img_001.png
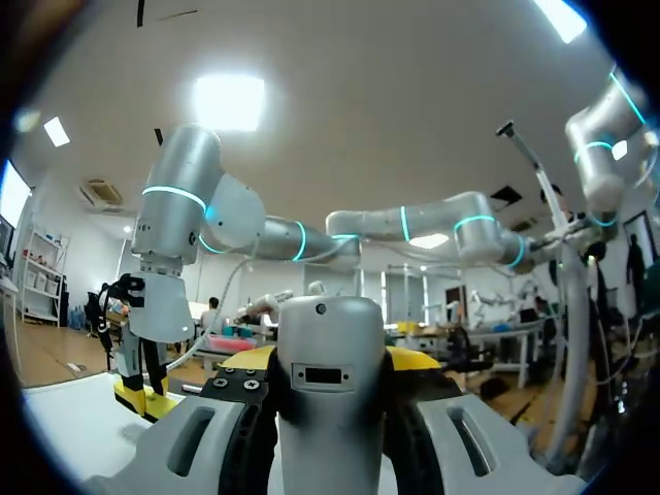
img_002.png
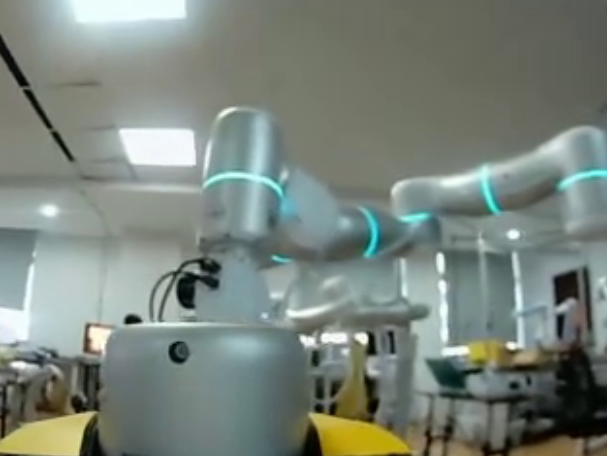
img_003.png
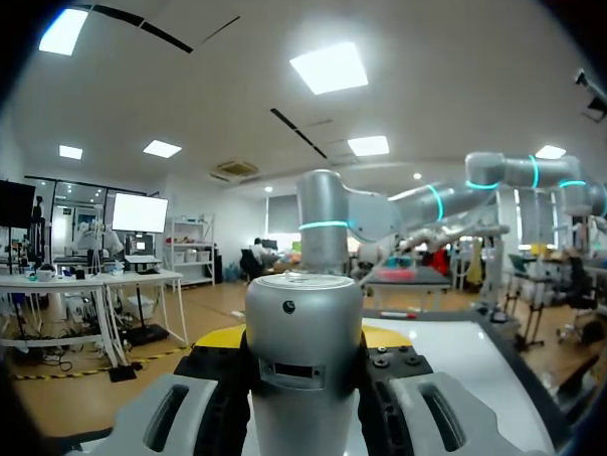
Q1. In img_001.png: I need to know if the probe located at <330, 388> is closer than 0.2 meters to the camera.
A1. Yep

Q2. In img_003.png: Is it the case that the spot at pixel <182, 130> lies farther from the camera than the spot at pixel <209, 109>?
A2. Yep

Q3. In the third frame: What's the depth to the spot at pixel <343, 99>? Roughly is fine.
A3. 2.1 meters

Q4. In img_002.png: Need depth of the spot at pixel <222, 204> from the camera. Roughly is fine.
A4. 0.5 meters

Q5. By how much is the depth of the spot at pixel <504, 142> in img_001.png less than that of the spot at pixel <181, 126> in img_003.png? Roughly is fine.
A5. 0.8 meters

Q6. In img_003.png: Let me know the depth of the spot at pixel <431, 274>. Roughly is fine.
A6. 1.8 meters

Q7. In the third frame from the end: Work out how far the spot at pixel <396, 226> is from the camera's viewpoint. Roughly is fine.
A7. 0.6 meters

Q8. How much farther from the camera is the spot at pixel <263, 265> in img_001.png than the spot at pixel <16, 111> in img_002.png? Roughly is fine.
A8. 2.3 meters

